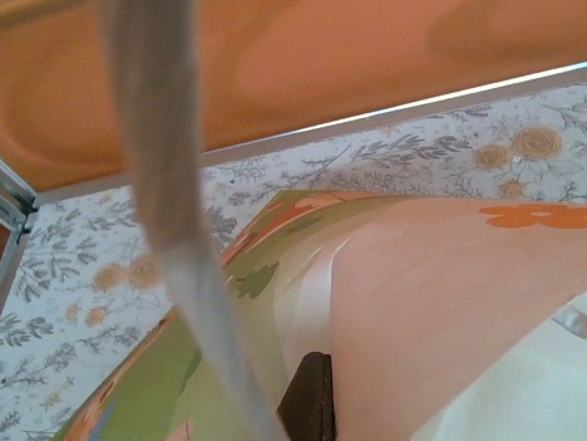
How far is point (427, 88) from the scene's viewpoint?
19.25 inches

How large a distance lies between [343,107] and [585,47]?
0.243m

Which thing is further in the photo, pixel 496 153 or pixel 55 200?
pixel 55 200

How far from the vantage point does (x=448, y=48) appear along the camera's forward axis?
0.453m

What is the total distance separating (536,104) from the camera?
0.428m

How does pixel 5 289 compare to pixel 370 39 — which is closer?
pixel 370 39

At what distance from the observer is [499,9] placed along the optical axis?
423mm

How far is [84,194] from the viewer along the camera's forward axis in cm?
54.4

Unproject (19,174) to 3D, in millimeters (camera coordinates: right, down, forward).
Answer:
(-312, -53, 572)

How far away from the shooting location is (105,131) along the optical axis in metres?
0.526

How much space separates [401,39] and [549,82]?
14.6 cm

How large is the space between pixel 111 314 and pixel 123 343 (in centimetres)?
3.4

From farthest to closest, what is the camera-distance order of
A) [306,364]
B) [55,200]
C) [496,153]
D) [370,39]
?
[55,200] > [370,39] > [496,153] > [306,364]

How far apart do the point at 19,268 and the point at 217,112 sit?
0.819ft

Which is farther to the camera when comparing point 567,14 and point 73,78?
point 73,78

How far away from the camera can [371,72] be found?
1.554ft

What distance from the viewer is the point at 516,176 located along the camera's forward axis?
39.2 cm

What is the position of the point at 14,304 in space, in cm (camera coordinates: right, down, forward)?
(-26.0, 7.8, 47.2)

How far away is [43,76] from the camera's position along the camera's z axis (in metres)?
0.469

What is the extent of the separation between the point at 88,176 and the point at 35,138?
0.228ft

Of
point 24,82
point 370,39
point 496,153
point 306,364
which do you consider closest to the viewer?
point 306,364

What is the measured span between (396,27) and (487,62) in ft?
0.334

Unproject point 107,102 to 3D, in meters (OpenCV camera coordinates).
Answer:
(-0.186, -0.118, 0.496)
